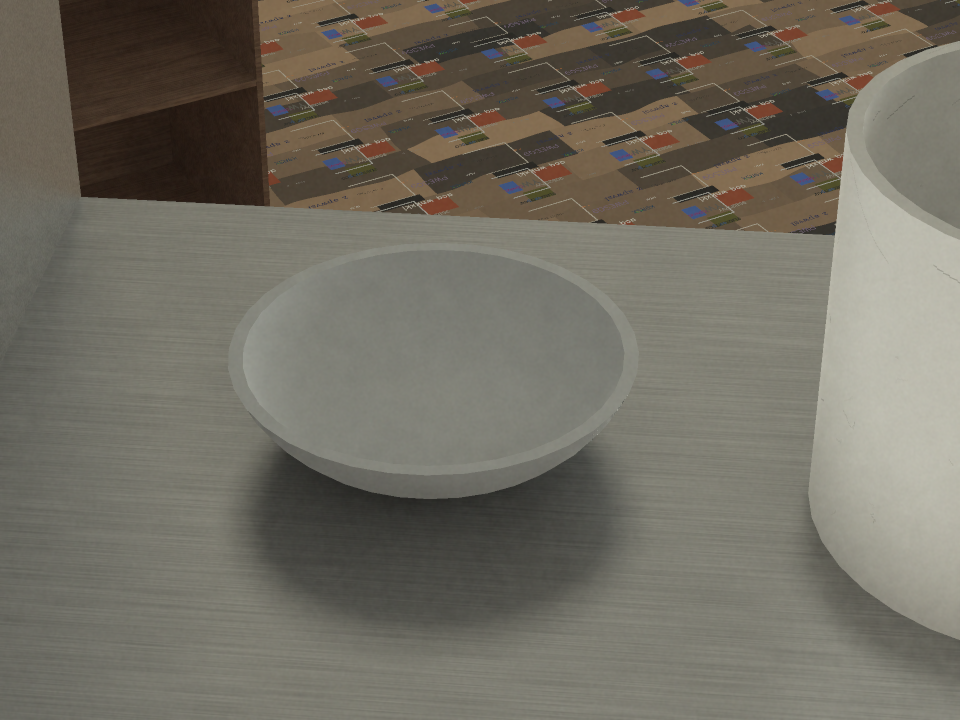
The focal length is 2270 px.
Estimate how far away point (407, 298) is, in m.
0.502
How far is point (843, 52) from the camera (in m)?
3.064
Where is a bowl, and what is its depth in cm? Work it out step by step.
Pixel: (433, 367)
Endpoints: (229, 371), (637, 371)
Size in pixels = 637 - 229 = 408 px
Physical size: about 8.3 cm
Distance from the camera = focal length * physical size / size in pixels = 2270 * 8.3 / 408 = 46.2 cm
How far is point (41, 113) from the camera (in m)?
0.523
